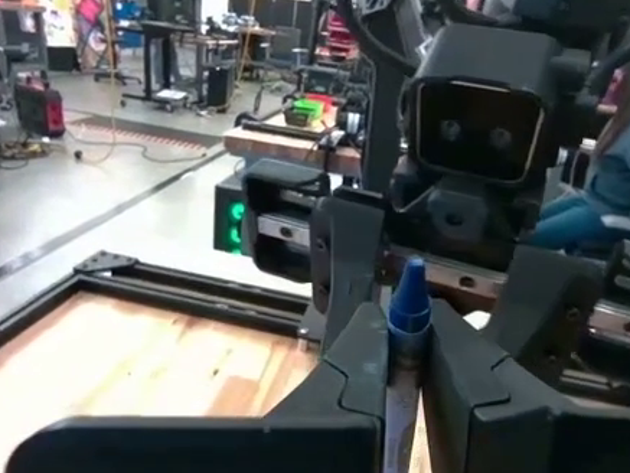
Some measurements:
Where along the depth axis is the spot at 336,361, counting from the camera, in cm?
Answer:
7.4 cm
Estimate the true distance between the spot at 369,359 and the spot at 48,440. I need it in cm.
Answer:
4.9 cm
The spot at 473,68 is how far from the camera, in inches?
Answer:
6.1 in
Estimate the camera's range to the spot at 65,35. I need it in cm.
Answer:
512.1 cm
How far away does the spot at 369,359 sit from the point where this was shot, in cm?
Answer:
7.4 cm
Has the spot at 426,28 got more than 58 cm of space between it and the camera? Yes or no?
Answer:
no
